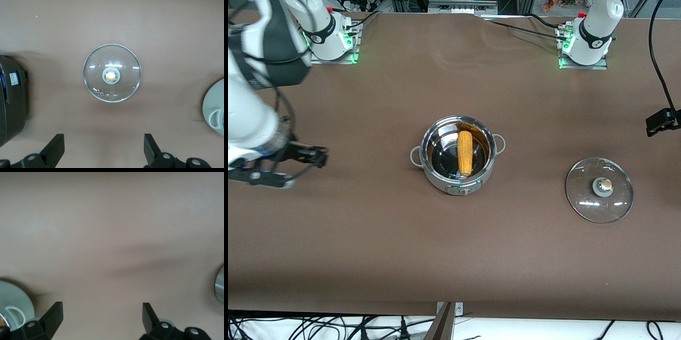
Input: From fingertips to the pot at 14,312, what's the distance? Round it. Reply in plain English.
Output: The gap from the gripper tips to the pot at 14,312 is around 38 centimetres.
